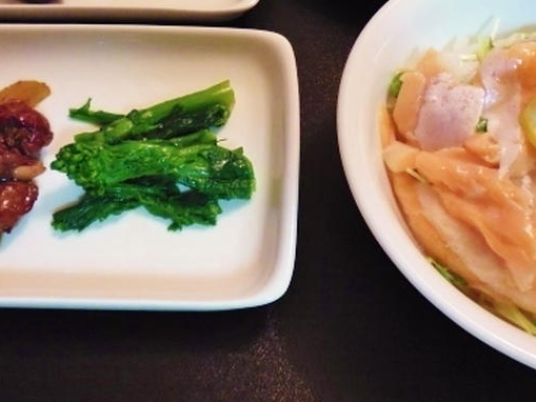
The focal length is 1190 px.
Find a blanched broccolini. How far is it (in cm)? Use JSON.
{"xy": [156, 161], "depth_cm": 45.1}
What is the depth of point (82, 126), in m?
0.48
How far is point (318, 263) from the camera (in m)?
0.43
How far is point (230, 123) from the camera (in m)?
0.47
